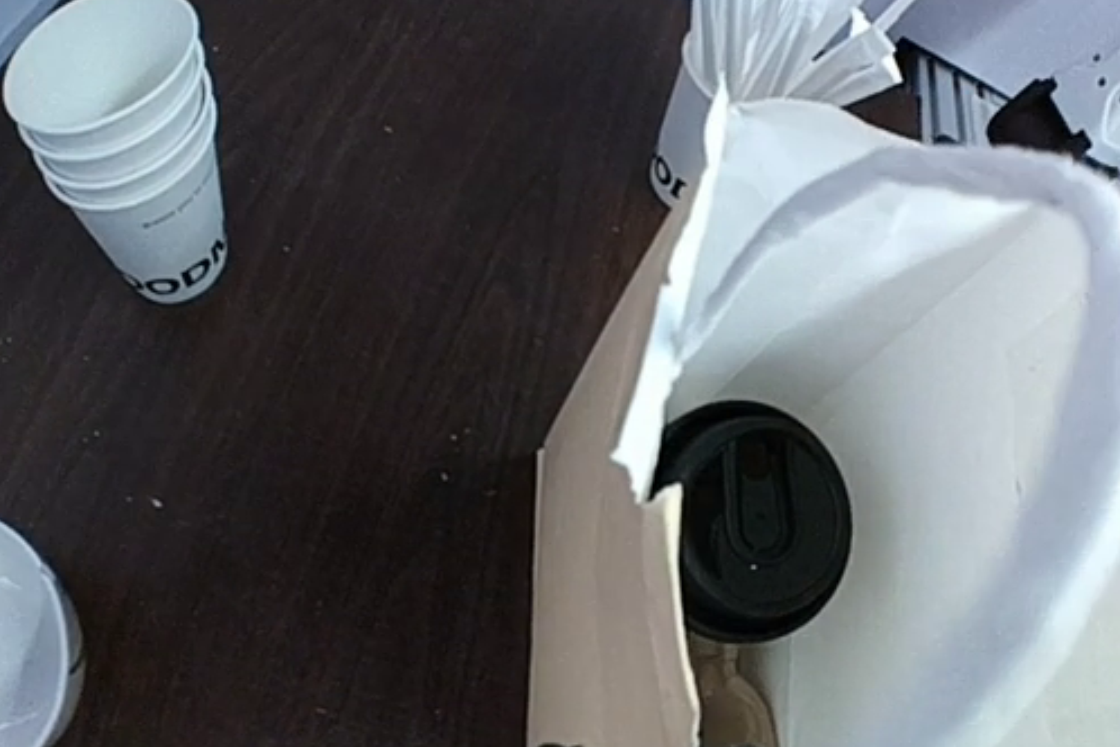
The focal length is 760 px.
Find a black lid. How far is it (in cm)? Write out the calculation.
Location: (765, 493)
Opposite edges: (730, 404), (785, 634)
Span in pixels = √((785 − 730)² + (634 − 404)²) = 236 px
Real span ≈ 8.5 cm
Depth = focal length × real span ÷ span in pixels = 760 × 8.5 ÷ 236 = 27.4 cm
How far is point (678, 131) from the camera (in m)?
0.428
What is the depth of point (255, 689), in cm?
30.6
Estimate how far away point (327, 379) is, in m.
0.375
